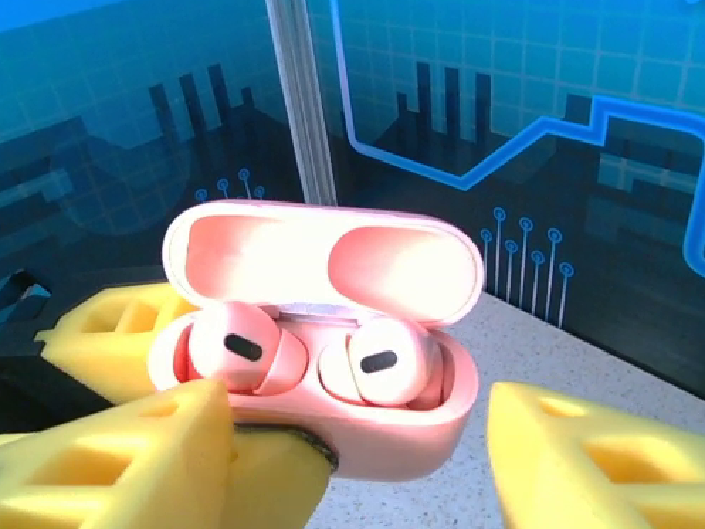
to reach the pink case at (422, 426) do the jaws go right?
Yes
